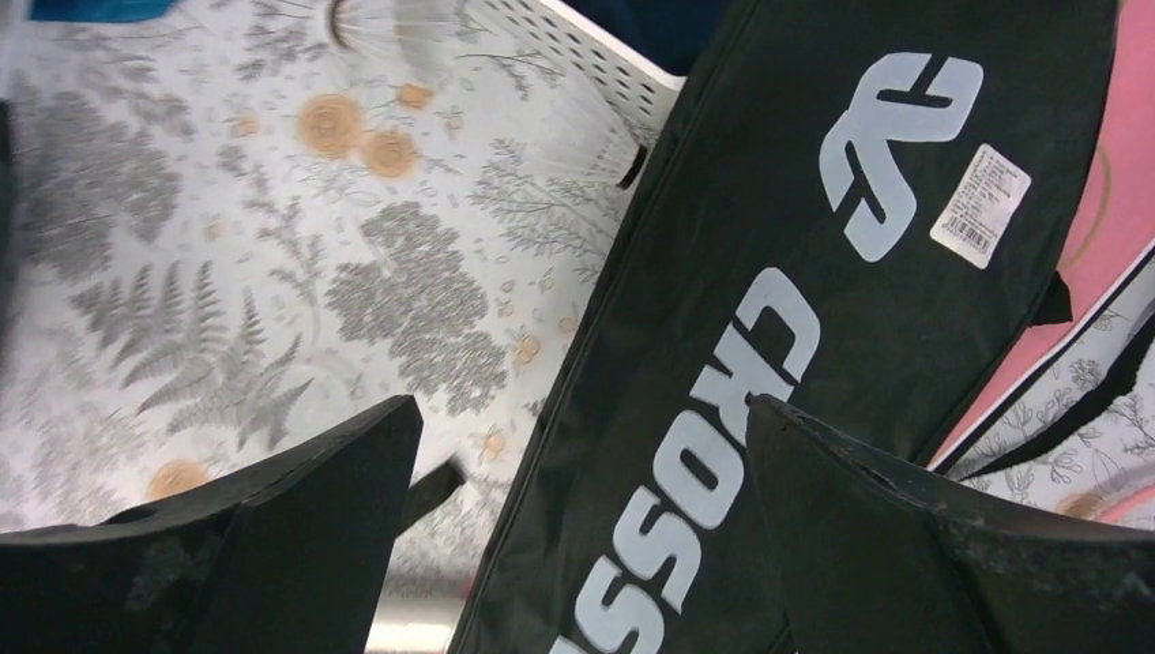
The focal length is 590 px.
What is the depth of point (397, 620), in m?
0.310
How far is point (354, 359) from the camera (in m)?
0.347
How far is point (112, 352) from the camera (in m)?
0.352
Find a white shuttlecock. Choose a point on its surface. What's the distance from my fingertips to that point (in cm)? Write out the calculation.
Where the fingertips would meet: at (579, 406), depth ~ 14.9 cm
White shuttlecock: at (387, 34), depth ~ 35.0 cm
Forward = object depth - fingertip depth = 35.0 - 14.9 = 20.1 cm
Right of the fingertips ~ -11.6 cm
Down from the fingertips ~ -19.7 cm
Straight-line distance = sqrt(forward**2 + right**2 + down**2) = sqrt(20.1**2 + (-11.6)**2 + (-19.7)**2) = 30.4 cm
